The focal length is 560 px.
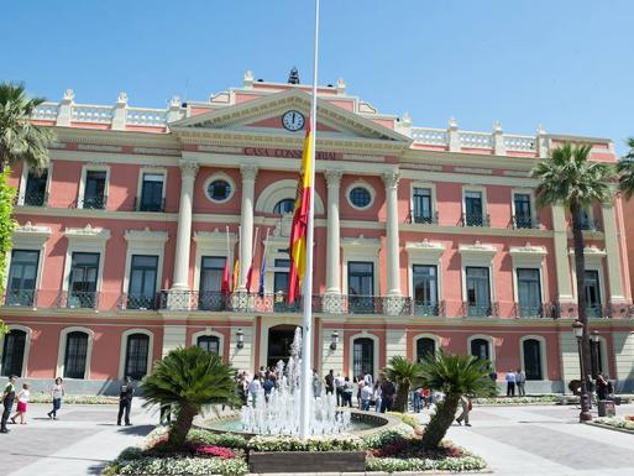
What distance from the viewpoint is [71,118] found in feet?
103

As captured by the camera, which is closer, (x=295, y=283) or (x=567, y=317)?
(x=295, y=283)

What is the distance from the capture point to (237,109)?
100 ft

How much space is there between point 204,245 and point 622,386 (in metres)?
24.5

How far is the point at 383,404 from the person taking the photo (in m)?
21.4

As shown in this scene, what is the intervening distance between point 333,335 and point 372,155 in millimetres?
10315

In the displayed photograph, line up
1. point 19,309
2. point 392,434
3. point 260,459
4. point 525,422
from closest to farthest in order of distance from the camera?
point 260,459 < point 392,434 < point 525,422 < point 19,309

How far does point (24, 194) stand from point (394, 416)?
23483 millimetres

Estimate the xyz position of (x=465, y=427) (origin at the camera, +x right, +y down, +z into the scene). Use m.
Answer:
(4.99, 6.36, 18.80)

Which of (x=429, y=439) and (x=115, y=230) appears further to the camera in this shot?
(x=115, y=230)

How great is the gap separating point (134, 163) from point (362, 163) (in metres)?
12.5

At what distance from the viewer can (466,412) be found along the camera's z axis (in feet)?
62.7

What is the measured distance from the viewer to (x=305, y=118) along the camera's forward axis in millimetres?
31376

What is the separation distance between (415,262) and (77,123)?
2019 centimetres

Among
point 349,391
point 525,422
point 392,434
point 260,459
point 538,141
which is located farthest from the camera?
point 538,141

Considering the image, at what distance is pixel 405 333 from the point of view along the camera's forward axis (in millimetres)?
30182

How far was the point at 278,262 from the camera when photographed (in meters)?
31.0

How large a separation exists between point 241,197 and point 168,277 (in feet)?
18.8

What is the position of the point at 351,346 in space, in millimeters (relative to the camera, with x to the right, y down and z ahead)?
(1821, 5697, 29541)

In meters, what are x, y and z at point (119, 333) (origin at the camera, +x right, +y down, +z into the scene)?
(-9.95, 4.80, 29.00)

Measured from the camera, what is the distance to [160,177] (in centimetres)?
3152

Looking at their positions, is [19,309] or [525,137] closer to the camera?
[19,309]

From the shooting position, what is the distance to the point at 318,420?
54.9ft
